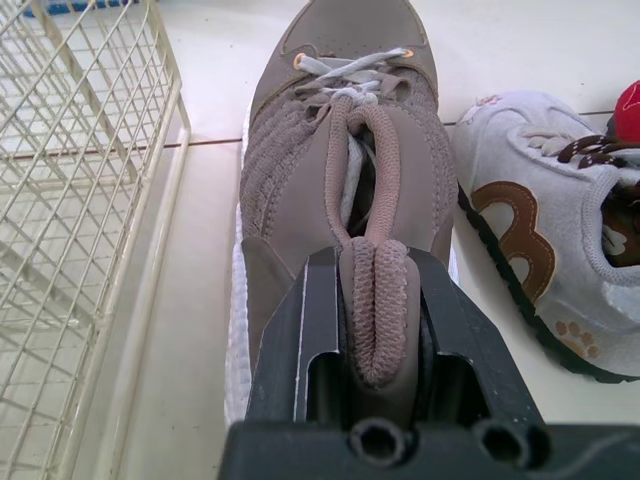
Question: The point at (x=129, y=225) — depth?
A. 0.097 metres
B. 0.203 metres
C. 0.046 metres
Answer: B

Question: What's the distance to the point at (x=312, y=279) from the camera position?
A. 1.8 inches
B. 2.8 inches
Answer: B

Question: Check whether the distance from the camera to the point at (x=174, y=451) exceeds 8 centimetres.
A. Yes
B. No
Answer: A

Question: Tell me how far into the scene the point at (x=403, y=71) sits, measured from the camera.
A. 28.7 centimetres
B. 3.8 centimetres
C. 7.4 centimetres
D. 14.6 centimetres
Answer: D

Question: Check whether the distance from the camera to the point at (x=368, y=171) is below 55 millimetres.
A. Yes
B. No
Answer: B

